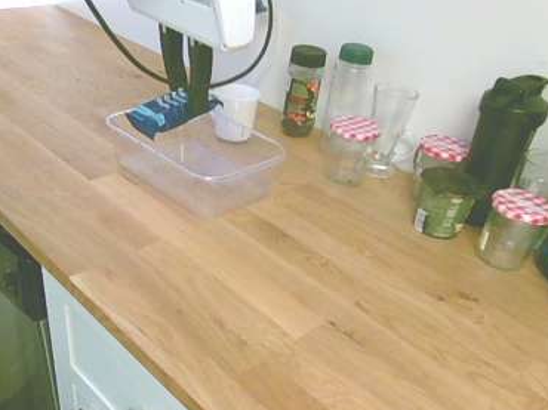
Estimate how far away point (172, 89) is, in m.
0.70
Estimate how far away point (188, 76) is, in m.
0.66
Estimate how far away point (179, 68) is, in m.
0.69
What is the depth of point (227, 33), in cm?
56.5
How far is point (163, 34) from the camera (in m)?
0.67
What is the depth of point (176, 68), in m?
0.69
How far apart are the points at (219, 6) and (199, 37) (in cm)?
5.9
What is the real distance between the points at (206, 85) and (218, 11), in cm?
12.3
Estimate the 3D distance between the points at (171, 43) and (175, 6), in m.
0.05
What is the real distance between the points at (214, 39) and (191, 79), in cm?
8.1
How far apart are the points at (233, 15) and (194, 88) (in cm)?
11.9
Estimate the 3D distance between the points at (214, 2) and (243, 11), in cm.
3.1
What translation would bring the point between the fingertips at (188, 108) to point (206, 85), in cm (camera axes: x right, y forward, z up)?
2.4, -3.9, 1.6
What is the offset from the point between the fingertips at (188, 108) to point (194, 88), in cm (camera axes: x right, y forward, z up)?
1.1, -4.7, 1.0
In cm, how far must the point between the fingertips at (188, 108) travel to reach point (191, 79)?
5.5
